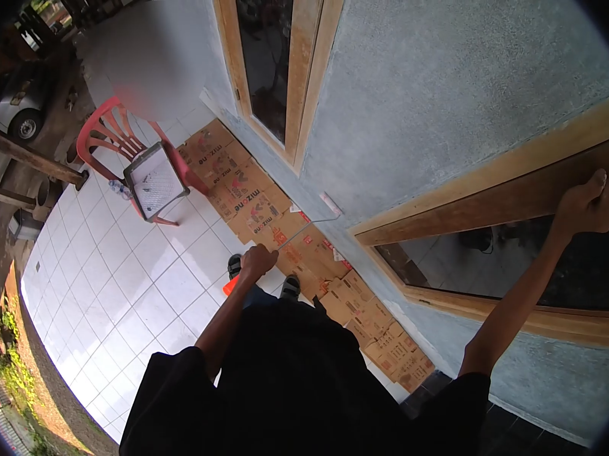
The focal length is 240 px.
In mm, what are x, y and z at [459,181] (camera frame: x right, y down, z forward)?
(278, -85, 347)

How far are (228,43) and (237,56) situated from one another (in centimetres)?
6.4

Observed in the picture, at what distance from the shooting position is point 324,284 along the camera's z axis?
4.974 ft

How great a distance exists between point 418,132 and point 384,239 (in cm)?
52.4

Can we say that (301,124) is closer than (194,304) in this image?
Yes

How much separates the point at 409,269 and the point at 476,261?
0.704 meters

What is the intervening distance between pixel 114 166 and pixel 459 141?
222.0 centimetres

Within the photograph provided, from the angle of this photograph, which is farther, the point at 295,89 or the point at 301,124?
the point at 301,124

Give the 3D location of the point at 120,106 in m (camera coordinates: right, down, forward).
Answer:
(-0.880, -0.594, 0.747)

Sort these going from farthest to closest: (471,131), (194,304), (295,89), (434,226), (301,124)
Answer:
(194,304), (301,124), (295,89), (434,226), (471,131)

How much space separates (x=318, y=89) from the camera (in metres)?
0.497

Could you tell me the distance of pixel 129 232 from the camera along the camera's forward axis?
56.30 inches

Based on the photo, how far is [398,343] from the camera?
4.923 ft

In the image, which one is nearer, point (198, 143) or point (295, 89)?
point (295, 89)

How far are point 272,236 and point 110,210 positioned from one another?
1.377 meters

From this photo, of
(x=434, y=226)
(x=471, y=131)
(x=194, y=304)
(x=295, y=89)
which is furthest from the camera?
(x=194, y=304)

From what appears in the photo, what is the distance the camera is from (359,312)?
151.6cm

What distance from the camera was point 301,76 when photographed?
1.632 feet

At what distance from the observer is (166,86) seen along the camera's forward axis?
1425 mm

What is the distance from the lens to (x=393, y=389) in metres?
1.442

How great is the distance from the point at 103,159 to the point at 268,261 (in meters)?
1.914

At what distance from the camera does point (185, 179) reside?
1099mm

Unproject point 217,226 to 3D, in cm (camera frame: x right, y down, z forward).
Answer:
(-58.5, -1.1, 150.8)
